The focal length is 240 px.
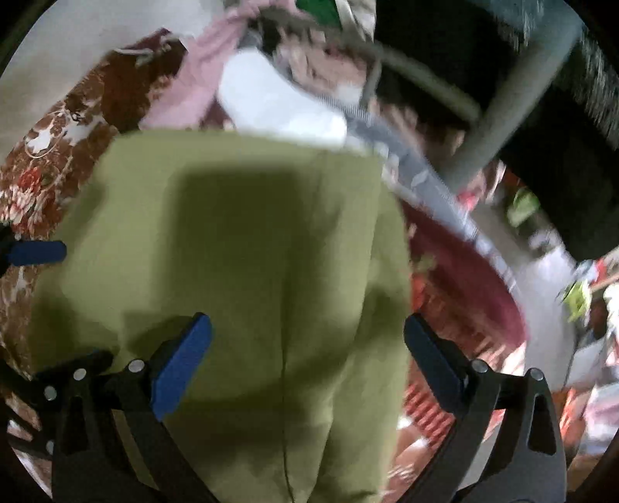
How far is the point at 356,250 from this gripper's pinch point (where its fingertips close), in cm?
4.5

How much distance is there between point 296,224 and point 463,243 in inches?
10.04

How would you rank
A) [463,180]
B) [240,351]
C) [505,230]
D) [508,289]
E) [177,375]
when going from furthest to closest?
[505,230] > [463,180] > [508,289] > [240,351] > [177,375]

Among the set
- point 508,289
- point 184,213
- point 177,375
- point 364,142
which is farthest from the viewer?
point 364,142

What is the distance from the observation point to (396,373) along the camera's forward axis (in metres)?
0.12

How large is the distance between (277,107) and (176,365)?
37.6 centimetres

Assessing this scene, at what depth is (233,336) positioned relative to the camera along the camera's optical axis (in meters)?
0.11

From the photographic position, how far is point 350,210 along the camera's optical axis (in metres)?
0.14

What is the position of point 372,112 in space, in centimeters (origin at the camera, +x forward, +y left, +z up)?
(36.2, -11.3, 25.0)

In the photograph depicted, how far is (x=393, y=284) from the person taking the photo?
5.71 inches

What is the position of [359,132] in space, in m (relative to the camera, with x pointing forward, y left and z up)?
(0.363, -0.085, 0.203)

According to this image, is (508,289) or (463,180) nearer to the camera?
(508,289)

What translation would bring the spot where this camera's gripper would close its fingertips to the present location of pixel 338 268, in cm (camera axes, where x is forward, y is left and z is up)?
(-0.2, -1.5, 2.8)

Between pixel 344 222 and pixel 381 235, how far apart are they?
3.7 cm

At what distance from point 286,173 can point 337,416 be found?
0.15 meters

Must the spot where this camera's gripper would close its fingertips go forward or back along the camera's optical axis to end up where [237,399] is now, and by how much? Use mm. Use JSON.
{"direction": "back", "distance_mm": 29}

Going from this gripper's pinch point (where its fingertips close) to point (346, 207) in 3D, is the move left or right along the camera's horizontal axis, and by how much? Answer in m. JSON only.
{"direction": "right", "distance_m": 0.021}

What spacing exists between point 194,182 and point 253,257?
0.229 feet

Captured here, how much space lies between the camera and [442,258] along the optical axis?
266mm

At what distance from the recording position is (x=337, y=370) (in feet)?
0.36

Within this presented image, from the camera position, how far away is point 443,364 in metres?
0.07

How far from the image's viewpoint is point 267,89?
36.3 centimetres

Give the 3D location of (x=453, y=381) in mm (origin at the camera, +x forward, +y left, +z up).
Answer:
(64, -51, -46)

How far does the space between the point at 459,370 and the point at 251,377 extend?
0.312 ft

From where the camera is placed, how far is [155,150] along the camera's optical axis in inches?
6.06

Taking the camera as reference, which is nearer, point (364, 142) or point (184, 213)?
point (184, 213)
